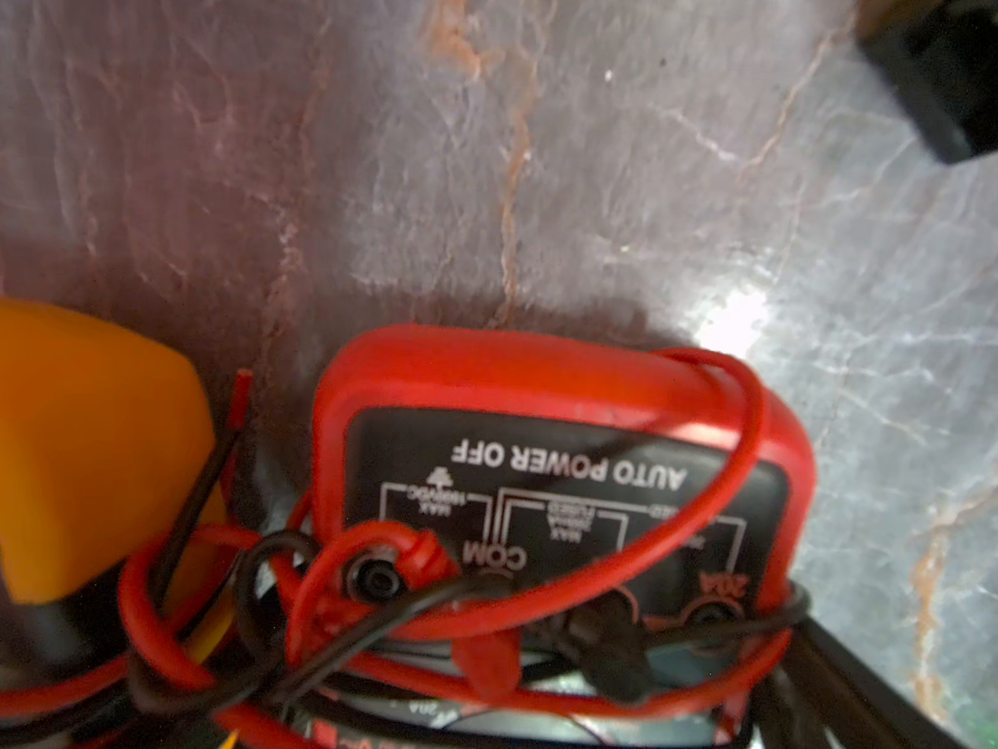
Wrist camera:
**Question:** Quick one: in the hand's frame, is the yellow multimeter @ (62, 422) up or down from the tool line, and how far? Tell me briefly.
**Answer:** A correction of 0.056 meters up.

**Question:** How far must the arm move sideways so the gripper is aligned with the yellow multimeter @ (62, 422)? Tell me briefly.
**Answer:** Just about 0.064 meters left.

